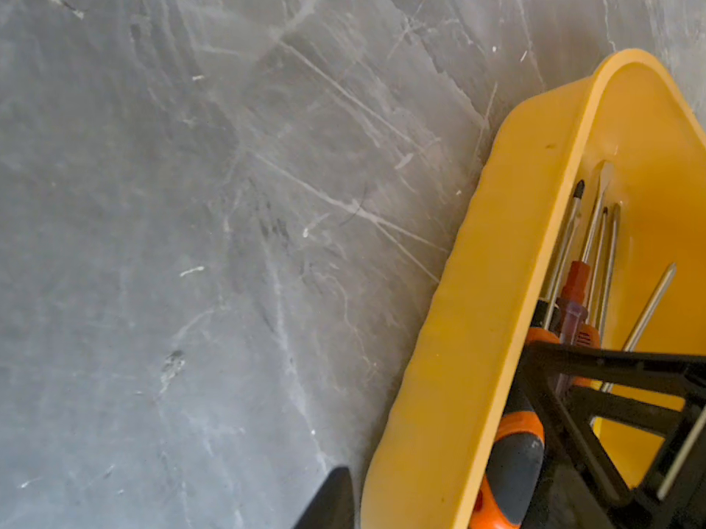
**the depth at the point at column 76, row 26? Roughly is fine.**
15 cm

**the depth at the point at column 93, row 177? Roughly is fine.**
16 cm

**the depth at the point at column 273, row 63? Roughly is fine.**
18 cm

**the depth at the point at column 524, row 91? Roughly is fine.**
25 cm

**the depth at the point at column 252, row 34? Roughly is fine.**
17 cm

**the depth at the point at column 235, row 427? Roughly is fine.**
18 cm

